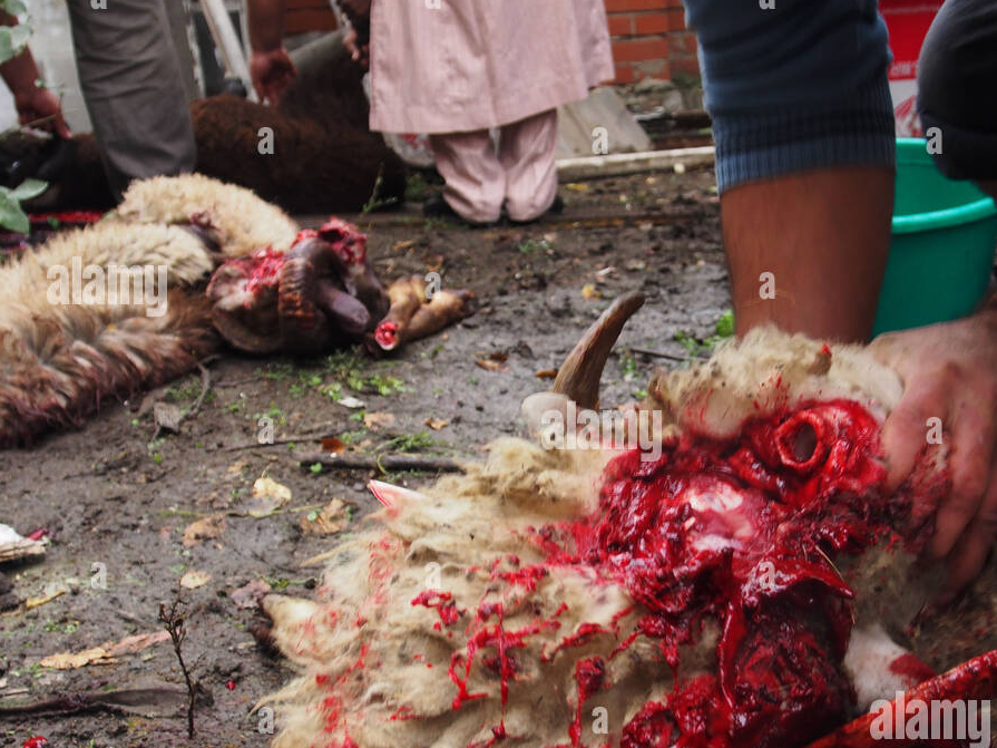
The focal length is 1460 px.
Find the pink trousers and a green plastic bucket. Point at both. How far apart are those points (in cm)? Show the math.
Pink trousers: at (500, 170), depth ≈ 296.4 cm
Green plastic bucket: at (935, 244), depth ≈ 169.1 cm
Gap in the image plane ≈ 69.2 cm
Depth gap = 296.4 - 169.1 = 127.3 cm
Total distance = √(gap in the image plane² + depth gap²) = √(69.2² + 127.3²) = 144.9 cm
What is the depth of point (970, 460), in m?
0.74
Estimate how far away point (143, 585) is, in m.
1.42
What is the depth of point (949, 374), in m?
0.77
